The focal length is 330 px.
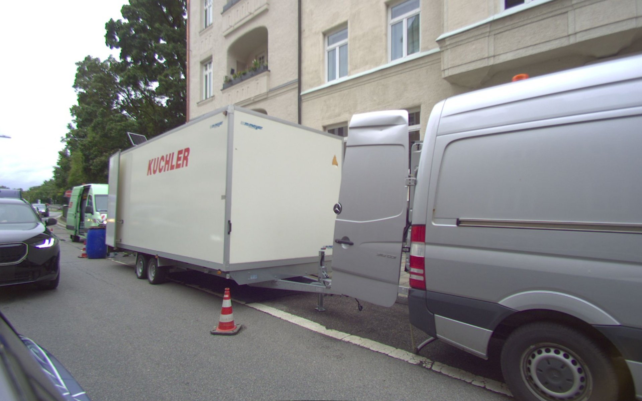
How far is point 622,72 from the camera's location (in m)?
2.27

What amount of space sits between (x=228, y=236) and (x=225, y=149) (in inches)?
46.4

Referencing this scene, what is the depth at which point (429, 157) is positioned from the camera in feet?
10.1

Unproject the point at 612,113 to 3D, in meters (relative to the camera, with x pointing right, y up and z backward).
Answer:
(2.02, 0.57, -2.28)

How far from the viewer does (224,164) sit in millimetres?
4706

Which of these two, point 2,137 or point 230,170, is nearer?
point 230,170

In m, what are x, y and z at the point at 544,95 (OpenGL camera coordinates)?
(1.74, 0.77, -2.54)

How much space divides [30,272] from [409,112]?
21.1 feet

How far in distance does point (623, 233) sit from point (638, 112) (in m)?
0.78

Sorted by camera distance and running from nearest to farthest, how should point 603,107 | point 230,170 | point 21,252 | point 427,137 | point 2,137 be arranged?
1. point 603,107
2. point 427,137
3. point 230,170
4. point 21,252
5. point 2,137

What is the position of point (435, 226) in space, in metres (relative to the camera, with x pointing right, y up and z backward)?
(1.06, -0.23, -2.95)

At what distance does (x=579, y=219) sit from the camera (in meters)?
2.28

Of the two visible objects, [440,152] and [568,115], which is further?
[440,152]

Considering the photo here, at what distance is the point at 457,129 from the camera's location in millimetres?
2944

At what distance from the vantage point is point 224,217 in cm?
462

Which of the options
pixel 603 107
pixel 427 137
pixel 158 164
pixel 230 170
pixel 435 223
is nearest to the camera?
pixel 603 107

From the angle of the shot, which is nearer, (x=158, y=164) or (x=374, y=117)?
(x=374, y=117)

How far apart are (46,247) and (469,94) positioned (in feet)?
21.6

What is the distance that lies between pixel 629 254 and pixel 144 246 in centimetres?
723

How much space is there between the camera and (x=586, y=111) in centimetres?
235

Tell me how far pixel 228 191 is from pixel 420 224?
2.70 metres

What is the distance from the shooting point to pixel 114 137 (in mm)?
26628

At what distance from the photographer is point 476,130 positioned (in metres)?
2.83
